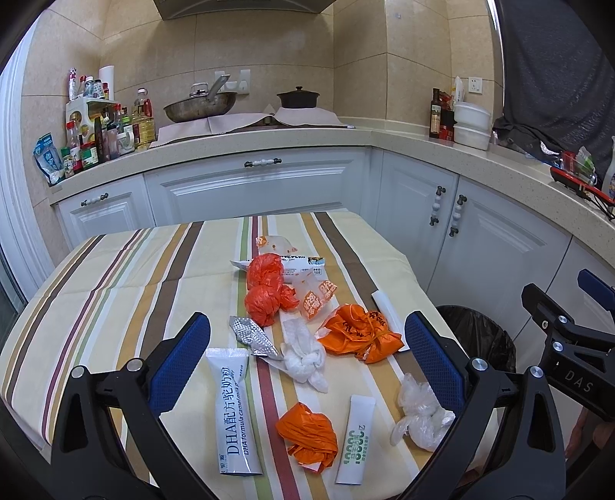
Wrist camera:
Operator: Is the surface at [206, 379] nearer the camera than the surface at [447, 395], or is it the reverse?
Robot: The surface at [447, 395].
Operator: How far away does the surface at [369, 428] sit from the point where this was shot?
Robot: 15.2 cm.
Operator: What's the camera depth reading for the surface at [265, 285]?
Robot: 25.9 cm.
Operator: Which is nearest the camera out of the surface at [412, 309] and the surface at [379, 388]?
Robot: The surface at [379, 388].
